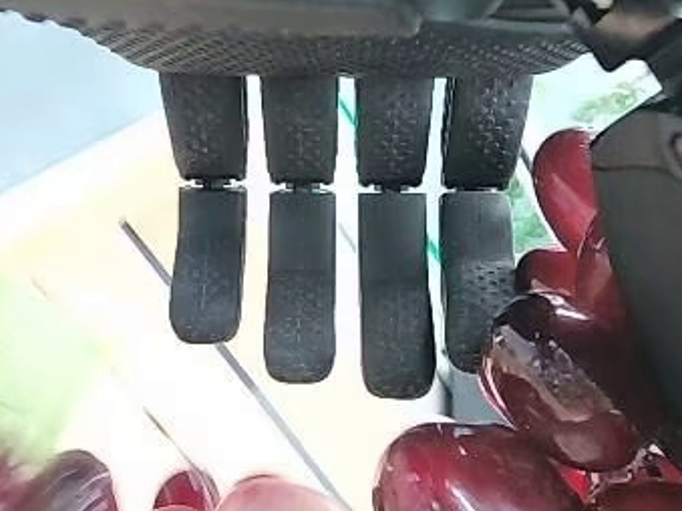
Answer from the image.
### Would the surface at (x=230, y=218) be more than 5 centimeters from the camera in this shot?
yes

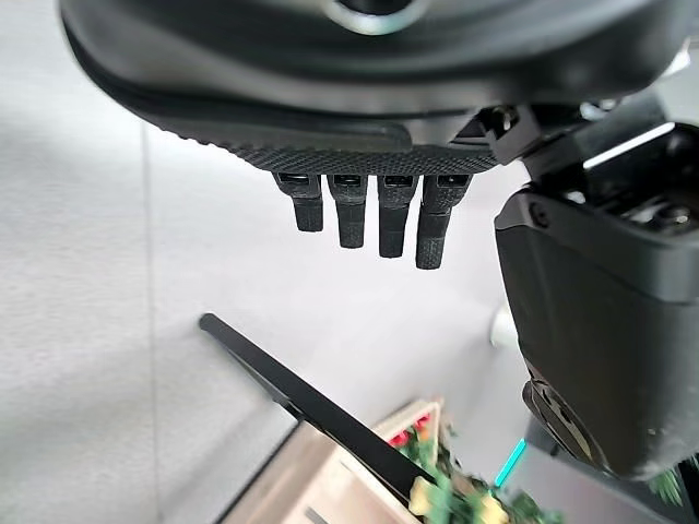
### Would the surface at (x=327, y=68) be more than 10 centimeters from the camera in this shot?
no

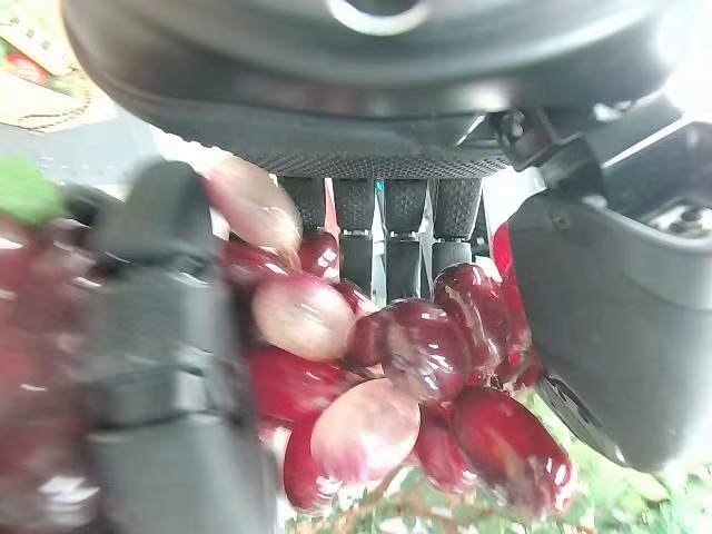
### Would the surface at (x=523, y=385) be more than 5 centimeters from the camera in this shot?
yes

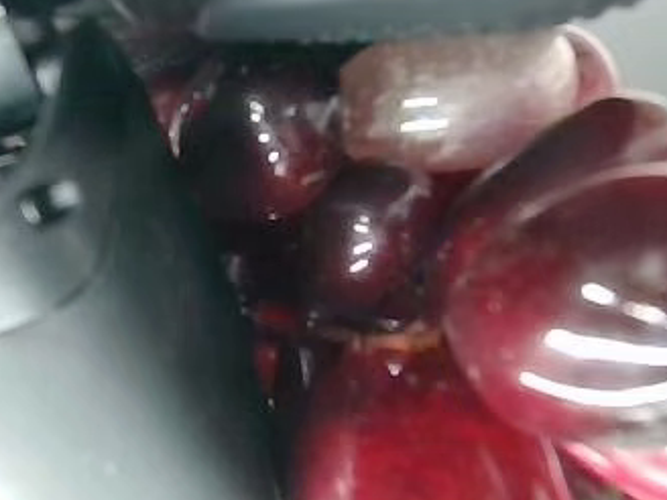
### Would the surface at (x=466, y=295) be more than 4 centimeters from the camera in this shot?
yes

